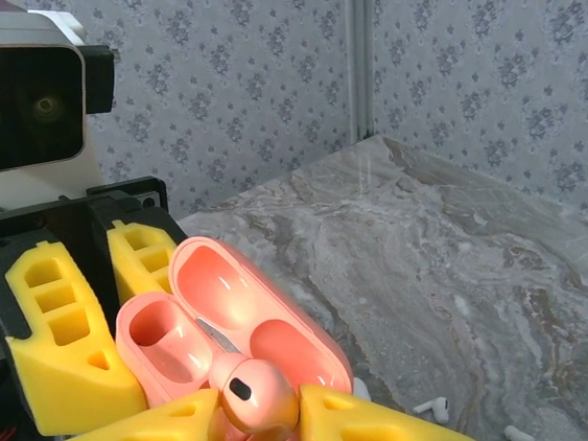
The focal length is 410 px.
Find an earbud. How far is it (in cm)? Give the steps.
Position in the image: (438, 404)
Opposite edges: (413, 410), (448, 410)
Apparent span = 448 − 413 = 35 px
Physical span ≈ 3.1 cm
Distance = focal length × physical span ÷ apparent span = 410 × 3.1 ÷ 35 = 36.3 cm
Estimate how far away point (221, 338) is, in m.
0.108
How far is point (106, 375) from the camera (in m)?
0.105
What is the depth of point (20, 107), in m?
0.123
